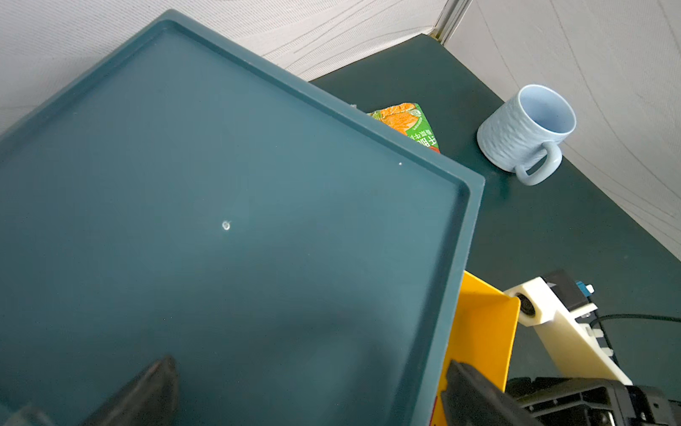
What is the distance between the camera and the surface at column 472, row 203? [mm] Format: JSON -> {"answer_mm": 154}
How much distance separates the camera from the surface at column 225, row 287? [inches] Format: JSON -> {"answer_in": 4.5}
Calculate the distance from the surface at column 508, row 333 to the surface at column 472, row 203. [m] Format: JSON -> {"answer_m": 0.138}
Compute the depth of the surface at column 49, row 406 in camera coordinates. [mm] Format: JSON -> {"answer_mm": 84}
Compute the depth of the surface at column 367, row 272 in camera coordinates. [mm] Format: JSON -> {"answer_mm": 132}
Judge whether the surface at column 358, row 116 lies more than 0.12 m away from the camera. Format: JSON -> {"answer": true}
